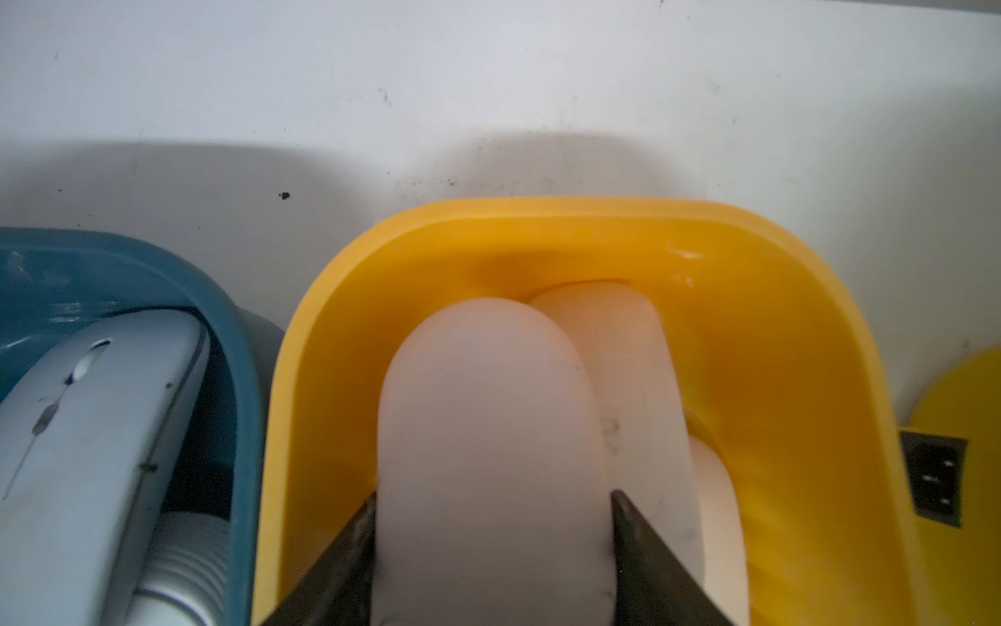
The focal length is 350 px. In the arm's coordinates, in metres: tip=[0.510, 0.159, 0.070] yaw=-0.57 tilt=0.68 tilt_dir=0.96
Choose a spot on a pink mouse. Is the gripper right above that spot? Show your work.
Pink mouse: pixel (487, 411)
Where the gripper would land: (499, 509)
Offset right in the picture ≈ -0.004 m
Offset up in the picture ≈ 0.025 m
Picture right, in the arm's axes = (cos(yaw), sin(yaw)) = (cos(-0.57), sin(-0.57)) = (0.842, -0.540)
Picture up, in the arm's axes = (-sin(yaw), cos(yaw)) = (0.540, 0.842)
Move = offset right * picture right + offset up * picture up = -0.004 * (0.842, -0.540) + 0.025 * (0.540, 0.842) = (0.010, 0.023) m
Target = tip + move = (0.510, 0.159) + (0.010, 0.023) = (0.520, 0.182) m
Distance to move = sqrt(0.010^2 + 0.023^2) = 0.025 m
Lined up (within 0.02 m)? 0.025 >= 0.02, so no
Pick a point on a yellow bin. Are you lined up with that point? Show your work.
Yellow bin: pixel (813, 324)
Where the gripper would land: (499, 509)
Offset right in the picture ≈ 0.097 m
Offset up in the picture ≈ 0.049 m
Picture right, in the arm's axes = (cos(yaw), sin(yaw)) = (cos(-0.57), sin(-0.57)) = (0.842, -0.540)
Picture up, in the arm's axes = (-sin(yaw), cos(yaw)) = (0.540, 0.842)
Move = offset right * picture right + offset up * picture up = 0.097 * (0.842, -0.540) + 0.049 * (0.540, 0.842) = (0.108, -0.011) m
Target = tip + move = (0.510, 0.159) + (0.108, -0.011) = (0.618, 0.148) m
Distance to move = sqrt(0.108^2 + (-0.011)^2) = 0.109 m
Lined up (within 0.02 m)? 0.109 >= 0.02, so no
